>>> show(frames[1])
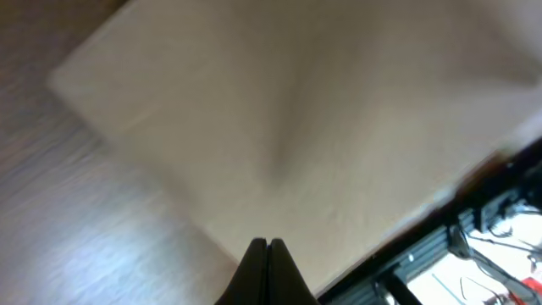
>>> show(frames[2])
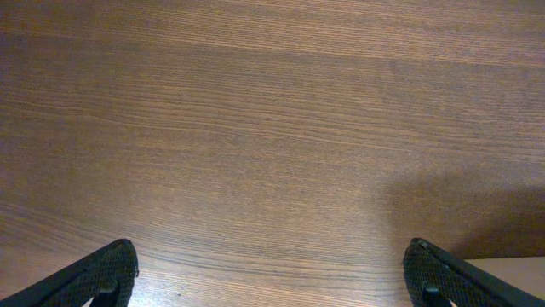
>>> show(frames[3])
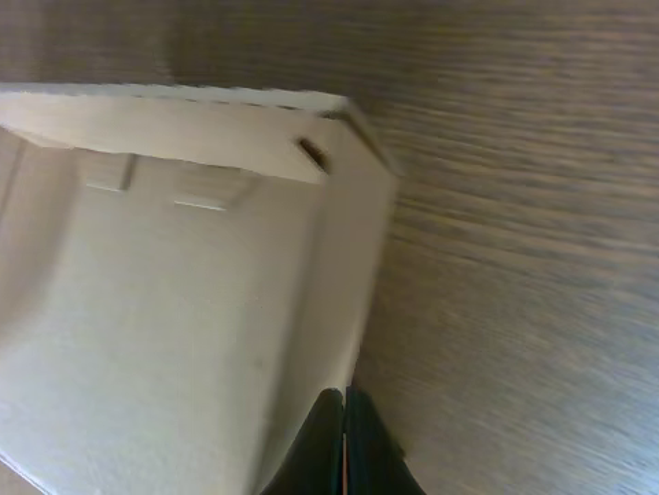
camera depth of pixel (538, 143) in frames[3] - 14.9 cm
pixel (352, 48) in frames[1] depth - 20.0 cm
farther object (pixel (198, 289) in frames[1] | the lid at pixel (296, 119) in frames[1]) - pixel (198, 289) in frames[1]
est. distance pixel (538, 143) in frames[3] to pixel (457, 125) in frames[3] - 2.9 cm
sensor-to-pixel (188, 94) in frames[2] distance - 34.1 cm
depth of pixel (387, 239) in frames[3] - 18.5 cm
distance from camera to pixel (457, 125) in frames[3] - 16.2 cm
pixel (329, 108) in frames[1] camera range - 21.0 cm
